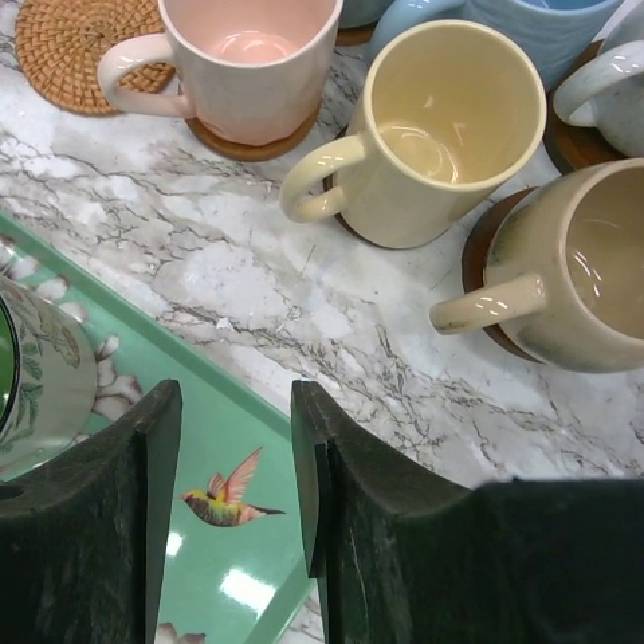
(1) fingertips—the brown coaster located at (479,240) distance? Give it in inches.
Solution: 9.1 inches from the fingertips.
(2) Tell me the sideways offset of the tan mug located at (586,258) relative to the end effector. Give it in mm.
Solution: 196 millimetres right, more or less.
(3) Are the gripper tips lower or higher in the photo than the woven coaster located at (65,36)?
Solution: The gripper tips are lower in the photo.
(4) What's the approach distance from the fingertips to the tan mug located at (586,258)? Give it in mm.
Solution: The tan mug located at (586,258): 136 millimetres.
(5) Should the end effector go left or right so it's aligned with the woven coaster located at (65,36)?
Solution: Left!
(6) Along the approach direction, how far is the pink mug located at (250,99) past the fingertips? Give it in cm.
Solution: Something like 17.5 centimetres.
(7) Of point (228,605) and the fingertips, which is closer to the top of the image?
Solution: The fingertips are nearer the top of the image than point (228,605).
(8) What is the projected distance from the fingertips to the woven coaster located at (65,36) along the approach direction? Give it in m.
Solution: 0.277 metres more.
